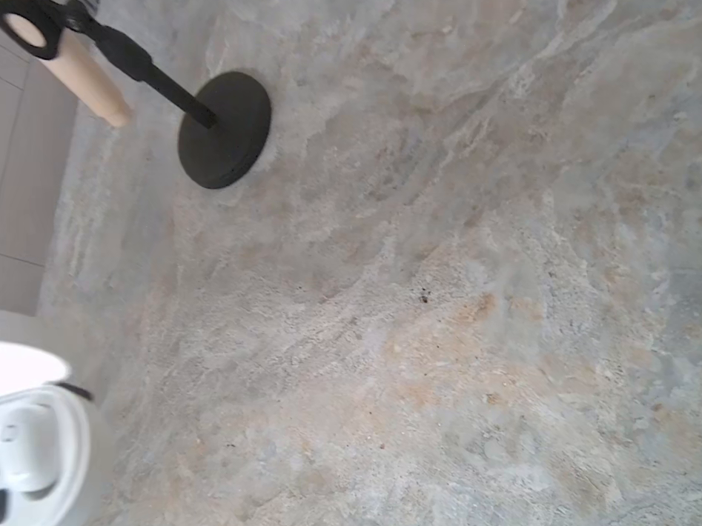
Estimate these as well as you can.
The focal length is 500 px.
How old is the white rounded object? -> I can't tell its age from the photo.
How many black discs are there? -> There is one black disc.
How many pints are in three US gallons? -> 24 pints
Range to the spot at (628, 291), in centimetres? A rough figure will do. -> 32
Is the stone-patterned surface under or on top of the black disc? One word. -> Under
